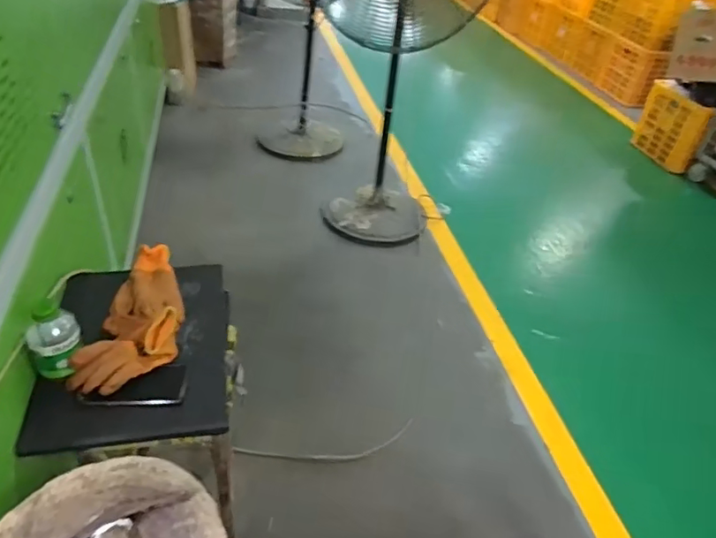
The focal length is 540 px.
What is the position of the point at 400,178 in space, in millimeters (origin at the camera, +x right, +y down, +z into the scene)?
(191, -410, 2424)

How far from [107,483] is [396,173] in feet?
6.527

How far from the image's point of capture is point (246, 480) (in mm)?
1291

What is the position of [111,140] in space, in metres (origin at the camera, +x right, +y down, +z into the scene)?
(-0.771, -0.404, 1.686)

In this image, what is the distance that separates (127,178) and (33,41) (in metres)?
1.052

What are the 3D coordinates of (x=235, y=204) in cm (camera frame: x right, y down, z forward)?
(-65.9, -34.7, 289.3)

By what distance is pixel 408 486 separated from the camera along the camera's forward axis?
4.378 feet

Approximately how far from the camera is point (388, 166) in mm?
2478

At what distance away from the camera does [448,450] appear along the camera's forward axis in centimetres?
141.9

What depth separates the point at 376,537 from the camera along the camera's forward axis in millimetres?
1271

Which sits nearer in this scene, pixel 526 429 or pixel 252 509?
pixel 252 509

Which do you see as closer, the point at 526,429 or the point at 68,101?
the point at 68,101

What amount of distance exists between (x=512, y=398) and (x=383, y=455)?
17.81 inches

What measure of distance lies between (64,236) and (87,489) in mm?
619

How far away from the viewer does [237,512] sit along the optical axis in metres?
1.246

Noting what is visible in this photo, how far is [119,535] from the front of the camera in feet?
1.817

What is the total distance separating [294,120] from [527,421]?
1.906 metres

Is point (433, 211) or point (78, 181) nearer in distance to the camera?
point (78, 181)

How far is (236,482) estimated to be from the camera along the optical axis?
127.8cm

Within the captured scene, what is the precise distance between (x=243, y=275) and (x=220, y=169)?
867mm

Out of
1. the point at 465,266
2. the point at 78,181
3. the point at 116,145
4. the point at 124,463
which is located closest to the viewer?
the point at 124,463

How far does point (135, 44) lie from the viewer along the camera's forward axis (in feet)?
6.946

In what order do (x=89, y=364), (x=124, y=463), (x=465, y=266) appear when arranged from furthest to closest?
(x=465, y=266)
(x=89, y=364)
(x=124, y=463)
